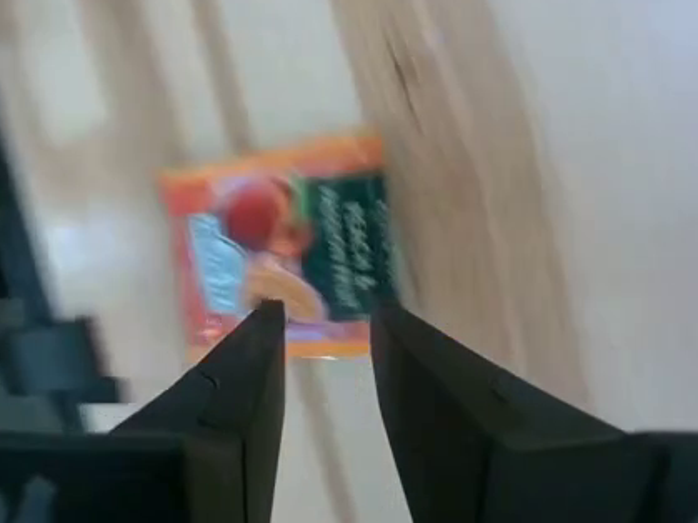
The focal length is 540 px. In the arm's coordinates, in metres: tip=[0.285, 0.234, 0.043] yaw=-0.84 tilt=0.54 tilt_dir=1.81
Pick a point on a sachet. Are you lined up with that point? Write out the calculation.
Sachet: pixel (284, 263)
Spot straight below the gripper: (394, 277)
Gap right in the image ≈ -0.033 m
Gap up in the image ≈ 0.002 m
Image right, in the arm's axes = (cos(yaw), sin(yaw)) = (cos(-0.84), sin(-0.84)) = (0.667, -0.745)
Image up, in the arm's axes = (-sin(yaw), cos(yaw)) = (0.745, 0.667)
Move = gap right × image right + gap up × image up = -0.033 × (0.667, -0.745) + 0.002 × (0.745, 0.667) = (-0.021, 0.026) m
Target = tip + move = (0.285, 0.234) + (-0.021, 0.026) = (0.264, 0.260) m
Distance to move = √((-0.021)² + 0.026²) = 0.033 m
Lined up (within 0.02 m)? 0.033 ≥ 0.02, so no
